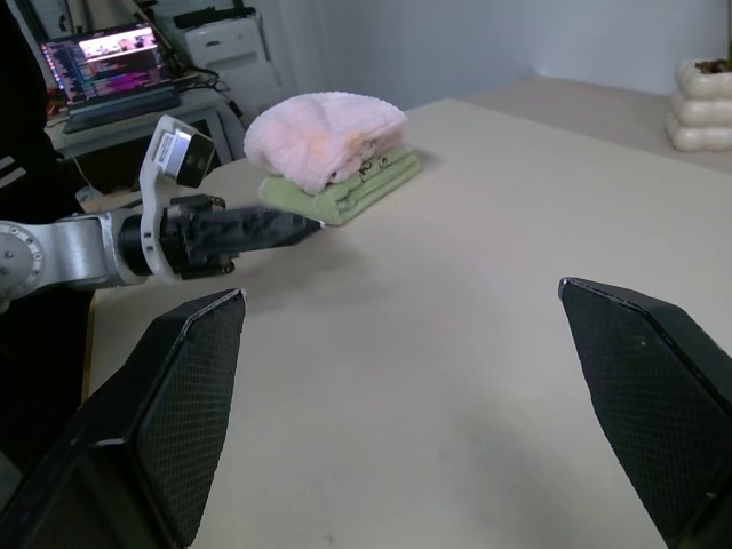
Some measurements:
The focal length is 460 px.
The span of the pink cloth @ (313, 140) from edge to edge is 15.6 cm.
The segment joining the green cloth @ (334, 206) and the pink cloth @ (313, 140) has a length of 7.3 cm.
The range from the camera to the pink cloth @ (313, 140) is 47.0 cm.
